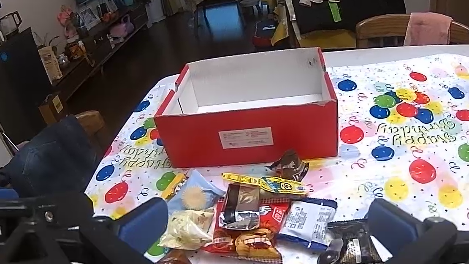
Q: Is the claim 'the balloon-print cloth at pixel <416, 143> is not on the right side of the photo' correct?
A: no
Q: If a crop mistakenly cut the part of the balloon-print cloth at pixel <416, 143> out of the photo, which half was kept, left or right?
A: left
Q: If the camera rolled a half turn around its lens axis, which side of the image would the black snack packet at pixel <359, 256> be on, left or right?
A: left
